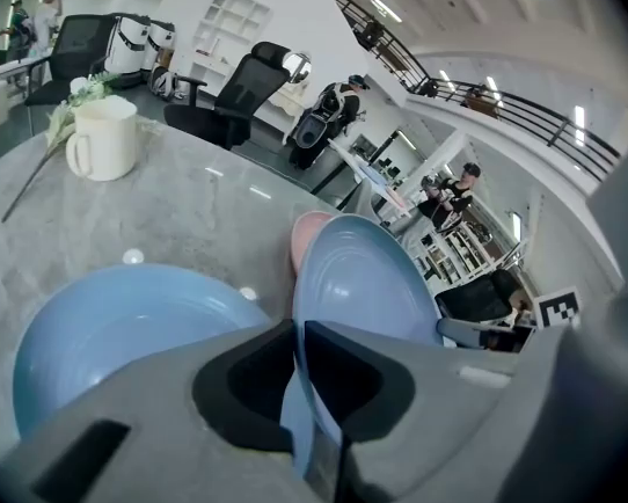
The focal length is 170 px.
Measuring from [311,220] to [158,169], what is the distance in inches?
11.08

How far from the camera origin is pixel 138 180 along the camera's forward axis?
0.550ft

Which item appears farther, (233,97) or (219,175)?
(233,97)

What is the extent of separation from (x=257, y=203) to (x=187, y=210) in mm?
130

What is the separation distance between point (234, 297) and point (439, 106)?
4.99 m

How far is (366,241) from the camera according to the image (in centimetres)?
19.3

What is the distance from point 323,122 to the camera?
1973 millimetres

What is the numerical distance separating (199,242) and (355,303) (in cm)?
19.4

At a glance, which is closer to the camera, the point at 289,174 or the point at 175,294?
the point at 175,294

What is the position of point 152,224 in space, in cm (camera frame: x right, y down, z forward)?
(-19.5, -2.9, 16.0)

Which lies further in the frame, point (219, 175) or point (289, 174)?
point (289, 174)

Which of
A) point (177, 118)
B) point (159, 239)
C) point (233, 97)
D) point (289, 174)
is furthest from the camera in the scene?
point (289, 174)

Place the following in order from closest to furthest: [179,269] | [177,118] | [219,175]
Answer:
[179,269] → [219,175] → [177,118]

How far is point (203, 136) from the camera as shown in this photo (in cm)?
80.9

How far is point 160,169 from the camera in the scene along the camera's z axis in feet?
0.66

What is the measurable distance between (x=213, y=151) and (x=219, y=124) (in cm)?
99.3

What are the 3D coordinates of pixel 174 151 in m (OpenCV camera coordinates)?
(-0.259, -0.184, 0.236)

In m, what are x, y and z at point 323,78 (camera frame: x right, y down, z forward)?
(0.242, -3.008, 2.230)

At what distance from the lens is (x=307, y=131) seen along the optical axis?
211.5cm

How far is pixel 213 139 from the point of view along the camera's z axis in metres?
0.88

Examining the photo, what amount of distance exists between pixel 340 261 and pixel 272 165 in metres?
2.38

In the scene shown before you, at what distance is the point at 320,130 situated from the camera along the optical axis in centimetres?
204.8

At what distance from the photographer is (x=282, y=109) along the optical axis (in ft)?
8.05
